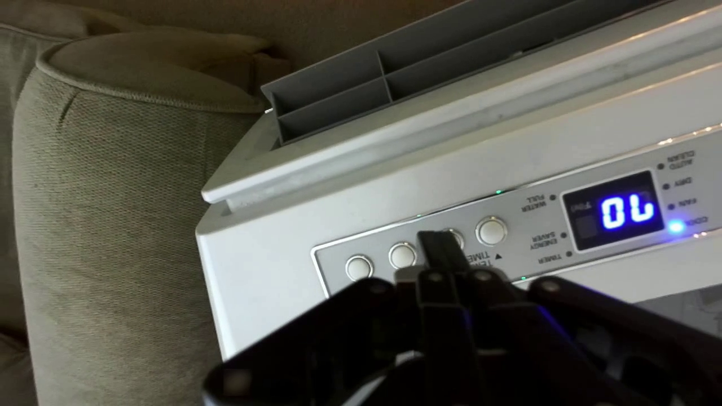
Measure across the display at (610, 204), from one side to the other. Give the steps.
True span: about 3.1 cm
Opposite edges: (605, 182), (620, 240)
Apparent span = sqrt((620 - 605)^2 + (240 - 182)^2) = 60 px
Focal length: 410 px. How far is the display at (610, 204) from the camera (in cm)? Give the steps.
Distance = focal length * true span / apparent span = 410 * 3.1 / 60 = 21.2 cm
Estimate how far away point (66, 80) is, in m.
0.37
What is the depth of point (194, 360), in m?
0.49
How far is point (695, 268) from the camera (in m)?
0.20
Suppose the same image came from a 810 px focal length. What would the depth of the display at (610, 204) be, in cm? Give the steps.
Distance = focal length * true span / apparent span = 810 * 3.1 / 60 = 41.9 cm
